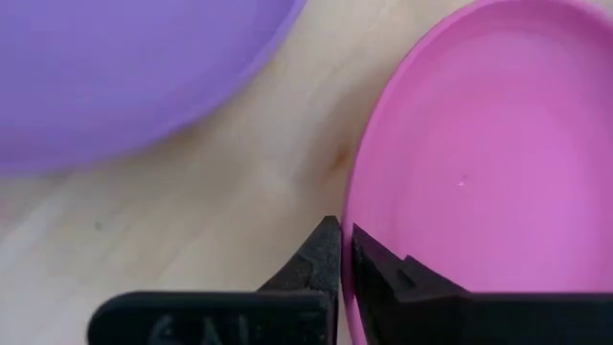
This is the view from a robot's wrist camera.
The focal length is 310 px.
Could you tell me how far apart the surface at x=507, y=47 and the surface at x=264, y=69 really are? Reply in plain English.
Around 4.2in.

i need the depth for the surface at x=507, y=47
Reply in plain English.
The depth is 5.3in.

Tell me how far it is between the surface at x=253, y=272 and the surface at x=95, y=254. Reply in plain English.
approx 2.2in

